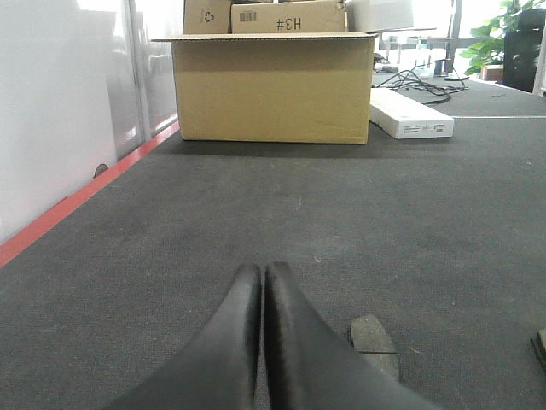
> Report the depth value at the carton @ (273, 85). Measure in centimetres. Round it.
About 95cm.
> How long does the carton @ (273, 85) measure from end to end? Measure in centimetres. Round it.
About 44cm.
